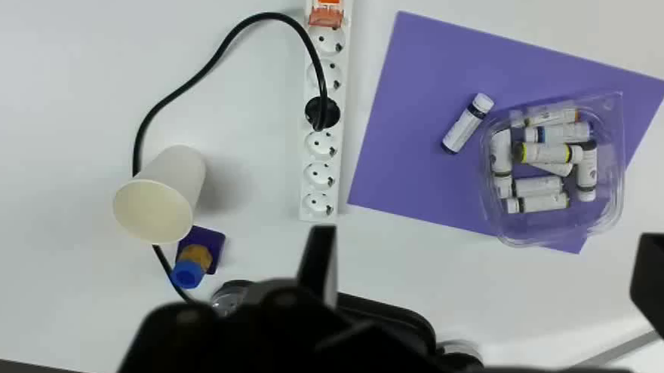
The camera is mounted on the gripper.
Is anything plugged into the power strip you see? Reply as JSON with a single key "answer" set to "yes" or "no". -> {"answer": "yes"}
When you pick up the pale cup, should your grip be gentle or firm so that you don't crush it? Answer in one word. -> Gentle
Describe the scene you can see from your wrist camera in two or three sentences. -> I'm looking down at a white table with a white power strip that has a black cord plugged into it, and a pale cup lying near the cord. On the right, a clear plastic container full of small white tubes sits on a purple sheet, with one more tube lying outside it. Dark, blurry parts, probably of my gripper, cover much of the bottom of the view.
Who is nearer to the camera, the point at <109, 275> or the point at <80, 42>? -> The point at <80, 42>
